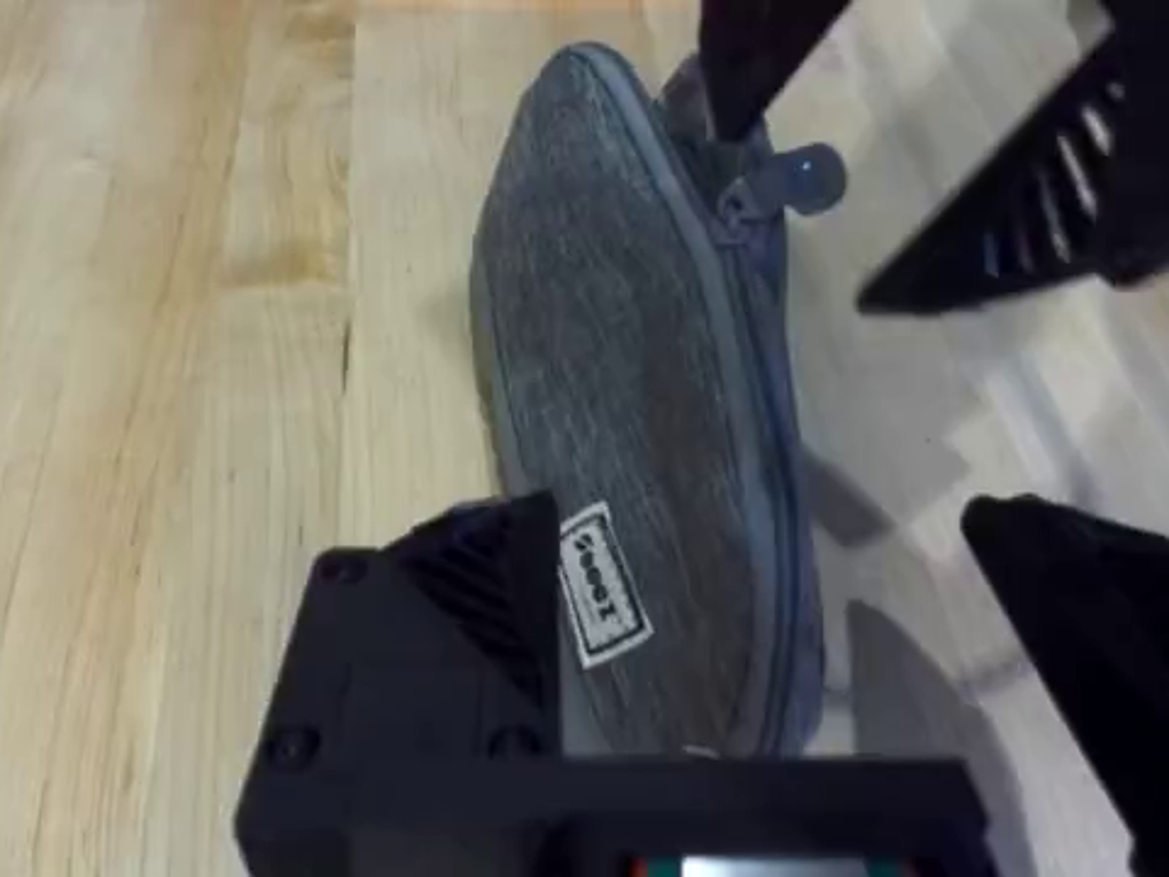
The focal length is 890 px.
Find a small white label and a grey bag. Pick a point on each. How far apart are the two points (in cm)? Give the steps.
Small white label: at (610, 622), depth ≈ 21.4 cm
Grey bag: at (631, 227), depth ≈ 23.0 cm
Offset in the image plane ≈ 9.9 cm
Depth offset = 23.0 − 21.4 = 1.6 cm
Distance = √(offset in the image plane² + depth offset²) = √(9.9² + 1.6²) = 10.0 cm
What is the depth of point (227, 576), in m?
0.26
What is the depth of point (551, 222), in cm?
25.8
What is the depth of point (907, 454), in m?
0.30
